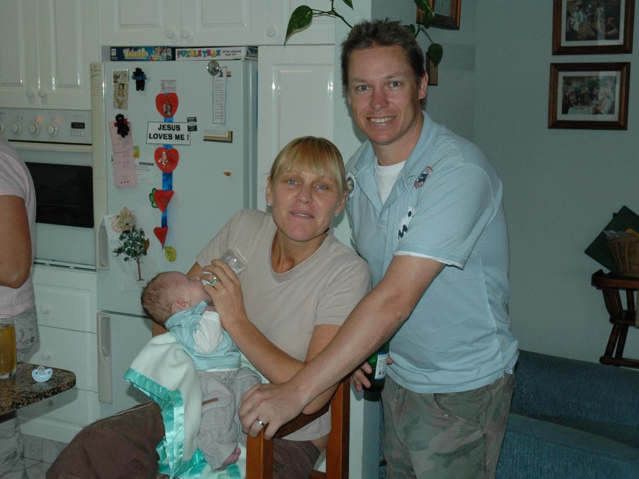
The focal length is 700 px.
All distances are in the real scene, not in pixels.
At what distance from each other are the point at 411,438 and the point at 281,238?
584 mm

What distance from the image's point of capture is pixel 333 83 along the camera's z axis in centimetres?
272

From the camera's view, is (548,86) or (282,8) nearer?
(282,8)

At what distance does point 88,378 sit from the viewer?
11.3 feet

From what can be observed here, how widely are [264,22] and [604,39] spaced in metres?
1.89

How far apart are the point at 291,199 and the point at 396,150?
28 centimetres

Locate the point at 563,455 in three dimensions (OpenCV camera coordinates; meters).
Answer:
(0.70, 0.62, 2.00)

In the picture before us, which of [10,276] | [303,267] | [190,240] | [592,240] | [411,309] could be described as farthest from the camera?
[592,240]

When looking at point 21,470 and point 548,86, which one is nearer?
point 21,470

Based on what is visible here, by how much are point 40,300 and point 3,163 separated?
5.27 ft

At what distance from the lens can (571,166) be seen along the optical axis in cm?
381

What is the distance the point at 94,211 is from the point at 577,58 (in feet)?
8.62

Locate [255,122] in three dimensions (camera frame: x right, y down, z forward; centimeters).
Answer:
(-27, -49, 294)

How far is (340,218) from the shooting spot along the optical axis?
96.3 inches

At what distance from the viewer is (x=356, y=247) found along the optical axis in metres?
1.88

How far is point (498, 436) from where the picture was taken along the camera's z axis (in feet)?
5.47

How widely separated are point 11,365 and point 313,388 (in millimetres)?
773

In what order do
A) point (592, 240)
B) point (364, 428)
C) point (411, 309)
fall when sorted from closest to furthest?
point (411, 309) → point (364, 428) → point (592, 240)

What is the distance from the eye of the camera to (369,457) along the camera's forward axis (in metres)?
2.50

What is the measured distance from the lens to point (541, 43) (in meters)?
3.82

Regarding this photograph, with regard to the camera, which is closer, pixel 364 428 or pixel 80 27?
pixel 364 428

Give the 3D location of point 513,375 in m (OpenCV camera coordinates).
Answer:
(0.48, 0.33, 1.70)

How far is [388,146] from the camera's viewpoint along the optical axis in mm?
1677
